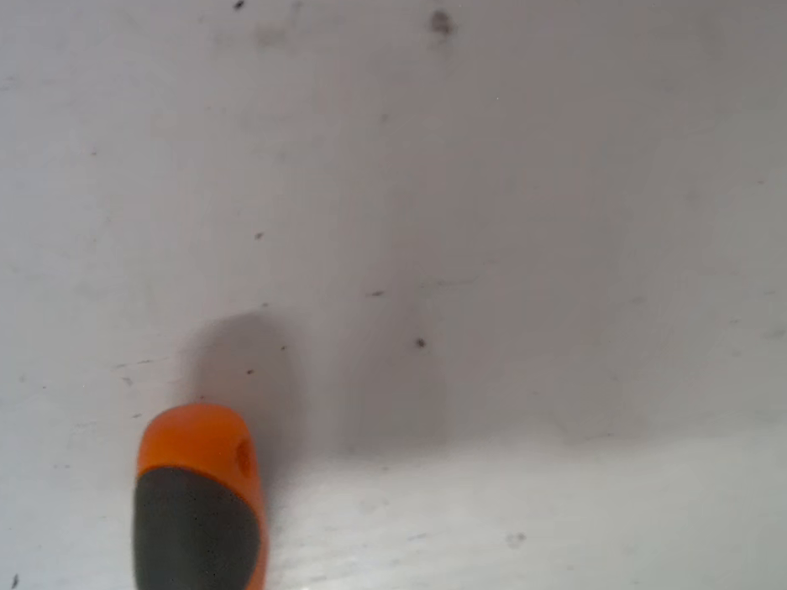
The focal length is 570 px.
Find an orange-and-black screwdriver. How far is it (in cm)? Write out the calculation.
Position in the image: (197, 543)
Opposite edges: (134, 550), (267, 546)
Apparent size = √((267 − 134)² + (550 − 546)²) = 133 px
True size ≈ 2.4 cm
Depth = focal length × true size / apparent size = 570 × 2.4 / 133 = 10.3 cm
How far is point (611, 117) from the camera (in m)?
0.12
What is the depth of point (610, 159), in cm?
12.2
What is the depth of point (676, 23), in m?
0.12
